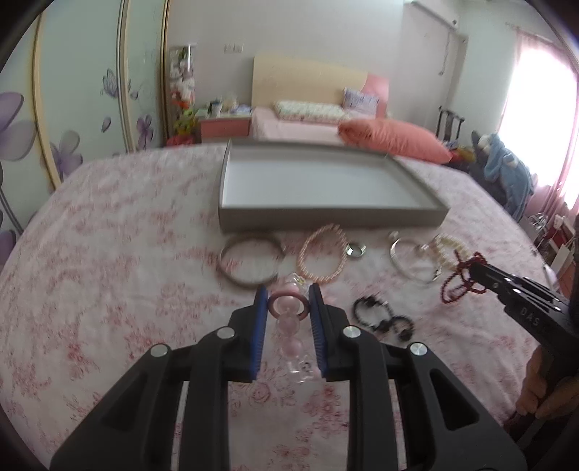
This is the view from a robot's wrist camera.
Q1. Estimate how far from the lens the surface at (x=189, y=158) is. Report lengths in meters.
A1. 0.370 meters.

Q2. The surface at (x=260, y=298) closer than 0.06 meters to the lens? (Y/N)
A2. N.

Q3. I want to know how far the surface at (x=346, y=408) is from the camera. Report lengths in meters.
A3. 0.119 meters.

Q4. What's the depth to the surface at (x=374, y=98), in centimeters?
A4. 193.2 centimeters.

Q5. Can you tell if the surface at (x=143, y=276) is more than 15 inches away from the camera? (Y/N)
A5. N.

